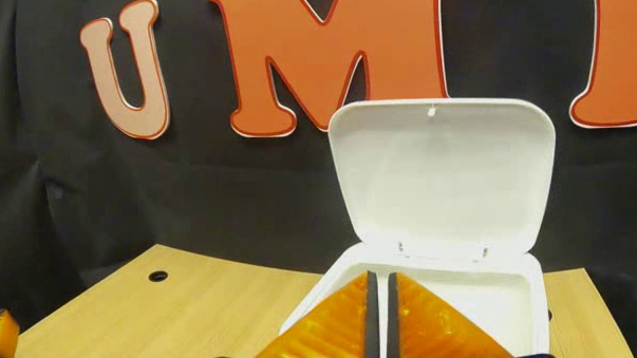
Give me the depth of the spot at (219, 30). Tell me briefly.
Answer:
I'd estimate 43.0 centimetres.
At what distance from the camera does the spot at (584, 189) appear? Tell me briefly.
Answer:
About 39.8 centimetres.
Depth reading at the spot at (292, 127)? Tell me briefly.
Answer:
48.6 centimetres from the camera.
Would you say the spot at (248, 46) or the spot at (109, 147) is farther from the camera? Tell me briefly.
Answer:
My answer is the spot at (109, 147).
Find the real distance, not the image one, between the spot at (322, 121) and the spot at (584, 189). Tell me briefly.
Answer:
Roughly 41.2 centimetres.
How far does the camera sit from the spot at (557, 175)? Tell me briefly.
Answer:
Roughly 40.1 centimetres from the viewpoint.
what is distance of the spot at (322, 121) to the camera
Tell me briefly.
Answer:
Depth: 46.5 centimetres.
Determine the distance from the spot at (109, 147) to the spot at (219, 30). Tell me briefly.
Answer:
Straight line: 49.7 centimetres.
